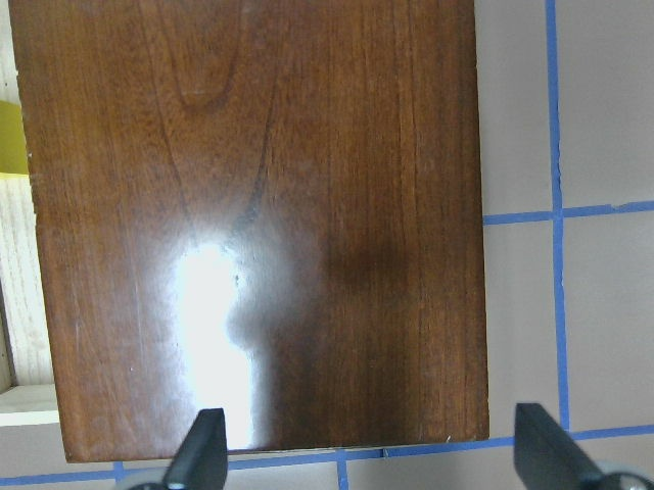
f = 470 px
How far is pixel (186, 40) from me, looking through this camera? About 26.4 centimeters.
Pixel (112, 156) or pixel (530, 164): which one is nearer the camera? Pixel (112, 156).
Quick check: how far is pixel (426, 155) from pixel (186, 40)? About 14.9 centimeters.
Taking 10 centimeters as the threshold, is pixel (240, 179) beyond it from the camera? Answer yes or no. Yes.
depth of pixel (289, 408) About 28.5 centimeters.
